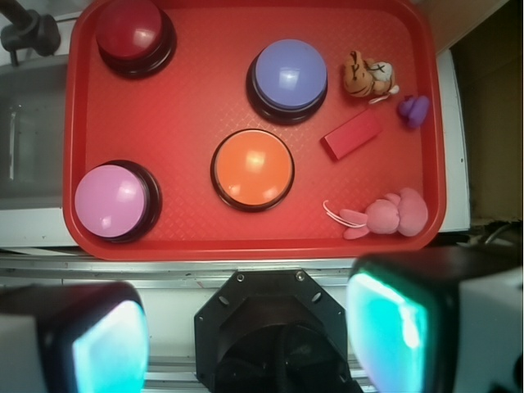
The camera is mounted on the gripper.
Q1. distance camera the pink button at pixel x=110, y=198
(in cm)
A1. approximately 24.9 cm

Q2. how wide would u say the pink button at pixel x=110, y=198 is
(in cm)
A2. approximately 6.9 cm

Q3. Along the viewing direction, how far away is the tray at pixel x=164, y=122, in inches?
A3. approximately 11.3 in

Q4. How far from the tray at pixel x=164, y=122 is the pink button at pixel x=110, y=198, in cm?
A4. approximately 9.9 cm

